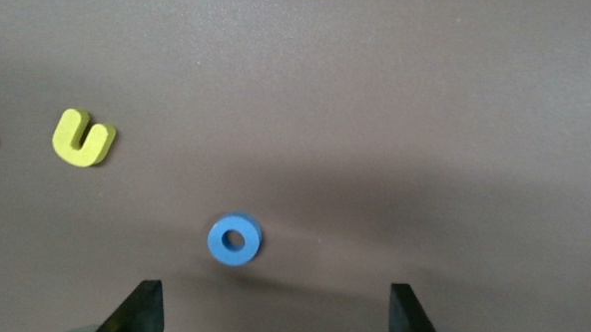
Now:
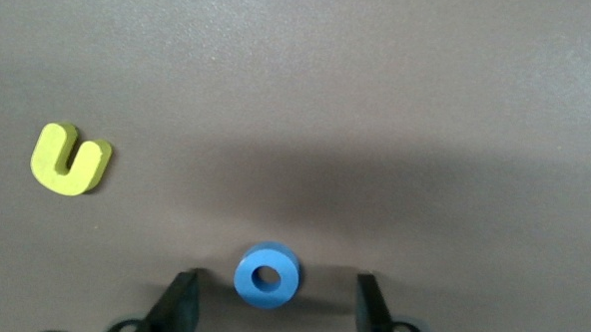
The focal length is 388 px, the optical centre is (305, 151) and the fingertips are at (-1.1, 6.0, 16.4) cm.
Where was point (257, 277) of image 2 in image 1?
[226, 238]
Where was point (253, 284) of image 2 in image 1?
[222, 244]
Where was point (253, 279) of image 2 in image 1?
[222, 240]
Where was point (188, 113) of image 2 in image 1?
[178, 106]
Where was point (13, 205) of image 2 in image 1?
[36, 173]
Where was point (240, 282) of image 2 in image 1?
[212, 241]
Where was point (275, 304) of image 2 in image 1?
[238, 262]
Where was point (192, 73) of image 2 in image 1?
[182, 74]
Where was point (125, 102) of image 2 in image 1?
[127, 95]
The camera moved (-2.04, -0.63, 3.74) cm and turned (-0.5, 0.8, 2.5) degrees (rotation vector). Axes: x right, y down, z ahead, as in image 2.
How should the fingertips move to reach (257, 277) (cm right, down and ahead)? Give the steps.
Same point in image 1: (226, 238)
Lens distortion: small
Without the rotation = (226, 238) rotated by (0.5, -0.8, -2.5) degrees = (224, 238)
Parallax in y = 238 - 277 = -39 px
Pixels from centre = 238 - 151 = 87 px
Depth = (focal length * move down - pixels from centre * move ahead) / parallax = (388 * (-0.63) - 87 * 3.74) / (-39) = (-244.44 - 325.38) / (-39) = -569.82 / (-39) = 14.6 cm
Right of the camera = (x - centre x) * depth / focal length = (257 - 305) * 14.6 / 388 = -1.8 cm
Down from the camera = (y - centre y) * depth / focal length = (277 - 151) * 14.6 / 388 = 4.7 cm
Offset = (right, down, depth) - fingertips = (-1.8, 4.7, 14.6) - (-1.1, 6.0, 16.4) = (-0.7, -1.3, -1.8) cm
Between the fingers? maybe
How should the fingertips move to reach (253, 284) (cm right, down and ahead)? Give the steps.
Same point in image 1: (222, 244)
Lens distortion: small
Without the rotation = (222, 244) rotated by (0.5, -0.8, -2.5) degrees = (221, 244)
Parallax in y = 244 - 284 = -40 px
Pixels from centre = 244 - 151 = 93 px
Depth = (focal length * move down - pixels from centre * move ahead) / parallax = (388 * (-0.63) - 93 * 3.74) / (-40) = (-244.44 - 347.82) / (-40) = -592.26 / (-40) = 14.8 cm
Right of the camera = (x - centre x) * depth / focal length = (253 - 305) * 14.8 / 388 = -2.0 cm
Down from the camera = (y - centre y) * depth / focal length = (284 - 151) * 14.8 / 388 = 5.1 cm
Offset = (right, down, depth) - fingertips = (-2.0, 5.1, 14.8) - (-1.1, 6.0, 16.4) = (-0.9, -0.9, -1.6) cm
Between the fingers? maybe
